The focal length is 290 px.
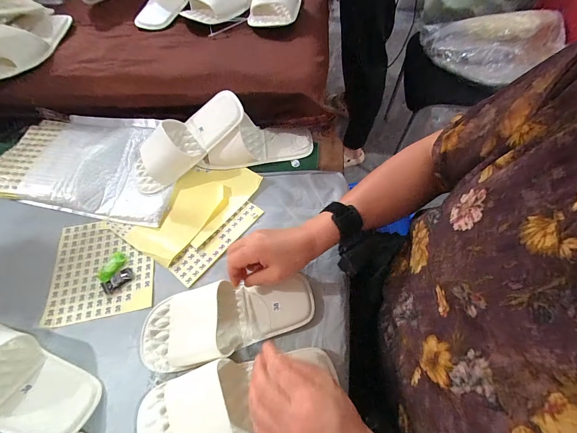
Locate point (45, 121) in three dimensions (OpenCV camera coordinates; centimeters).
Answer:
(-49.9, -19.4, 59.5)

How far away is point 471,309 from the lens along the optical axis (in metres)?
0.226

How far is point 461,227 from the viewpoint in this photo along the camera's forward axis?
26.8 cm

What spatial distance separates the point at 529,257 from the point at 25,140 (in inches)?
31.56

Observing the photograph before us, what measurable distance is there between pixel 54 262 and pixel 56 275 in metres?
0.029

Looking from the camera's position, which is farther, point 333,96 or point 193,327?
point 333,96

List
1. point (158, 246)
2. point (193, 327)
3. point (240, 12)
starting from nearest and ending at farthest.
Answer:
point (193, 327) → point (158, 246) → point (240, 12)

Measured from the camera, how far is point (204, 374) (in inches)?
13.67

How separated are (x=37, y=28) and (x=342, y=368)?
85.2 cm

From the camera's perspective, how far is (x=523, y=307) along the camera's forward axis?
201 millimetres

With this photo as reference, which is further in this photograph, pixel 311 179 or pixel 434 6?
pixel 434 6

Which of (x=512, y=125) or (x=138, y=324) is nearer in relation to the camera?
(x=512, y=125)

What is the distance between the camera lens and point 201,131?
51.6 centimetres

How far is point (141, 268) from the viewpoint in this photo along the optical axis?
45.7 cm

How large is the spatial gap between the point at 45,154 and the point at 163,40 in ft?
1.056

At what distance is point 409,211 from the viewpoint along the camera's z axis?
419 mm

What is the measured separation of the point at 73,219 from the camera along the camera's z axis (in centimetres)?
50.9

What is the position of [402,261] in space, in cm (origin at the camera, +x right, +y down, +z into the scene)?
(16.8, 6.6, 43.0)

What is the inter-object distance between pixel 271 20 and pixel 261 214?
40.7cm

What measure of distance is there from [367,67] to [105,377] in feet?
4.012

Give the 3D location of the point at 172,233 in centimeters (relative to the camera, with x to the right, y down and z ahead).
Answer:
(-19.2, 2.7, 48.2)

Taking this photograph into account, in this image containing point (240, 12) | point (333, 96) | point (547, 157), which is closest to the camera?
point (547, 157)

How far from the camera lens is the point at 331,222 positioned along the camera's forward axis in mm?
383
